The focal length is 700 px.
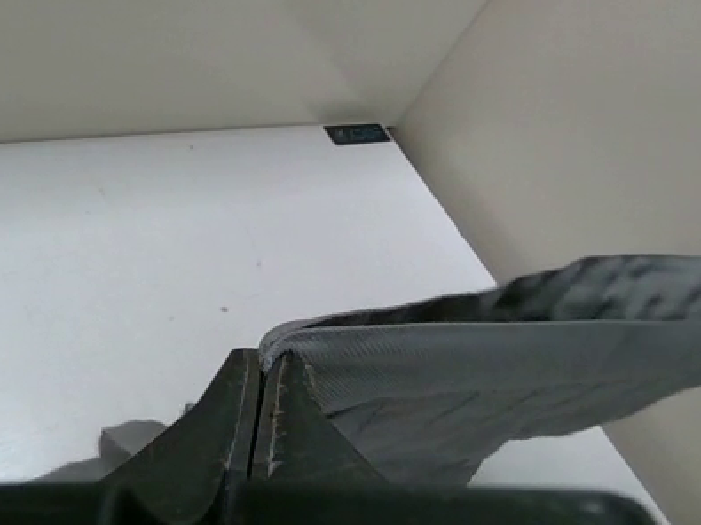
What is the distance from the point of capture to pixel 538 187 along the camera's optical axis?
34.48 inches

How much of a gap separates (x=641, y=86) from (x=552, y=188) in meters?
0.150

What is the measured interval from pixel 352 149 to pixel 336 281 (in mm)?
232

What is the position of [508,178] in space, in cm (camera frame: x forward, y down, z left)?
(90.5, -10.6, -19.8)

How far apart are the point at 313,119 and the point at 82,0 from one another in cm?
37.4

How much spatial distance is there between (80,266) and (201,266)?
0.378 ft

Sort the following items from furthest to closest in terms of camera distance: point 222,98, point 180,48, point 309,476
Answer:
point 222,98 → point 180,48 → point 309,476

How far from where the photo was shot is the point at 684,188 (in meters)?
0.758

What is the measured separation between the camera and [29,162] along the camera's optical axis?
61.9 cm

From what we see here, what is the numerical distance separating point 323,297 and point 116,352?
234 millimetres

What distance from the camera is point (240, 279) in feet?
2.201

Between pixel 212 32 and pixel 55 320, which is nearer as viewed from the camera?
pixel 55 320

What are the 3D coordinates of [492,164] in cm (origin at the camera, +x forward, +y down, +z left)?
(91.6, -12.5, -18.1)

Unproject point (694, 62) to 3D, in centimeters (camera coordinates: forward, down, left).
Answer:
(73.4, -20.0, -34.5)

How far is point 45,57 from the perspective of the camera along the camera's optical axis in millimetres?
573

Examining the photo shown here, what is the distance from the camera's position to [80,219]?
613 millimetres

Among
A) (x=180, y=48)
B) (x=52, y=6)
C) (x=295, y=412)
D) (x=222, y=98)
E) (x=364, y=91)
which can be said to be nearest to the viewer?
(x=295, y=412)

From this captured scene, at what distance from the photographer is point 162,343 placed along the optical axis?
0.581 m

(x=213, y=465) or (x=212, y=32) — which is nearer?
(x=213, y=465)

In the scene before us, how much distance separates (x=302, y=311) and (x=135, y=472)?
24.02 inches

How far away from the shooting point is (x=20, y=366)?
502 mm

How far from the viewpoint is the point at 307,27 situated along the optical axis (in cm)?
73.1

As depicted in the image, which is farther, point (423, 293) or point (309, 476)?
point (423, 293)
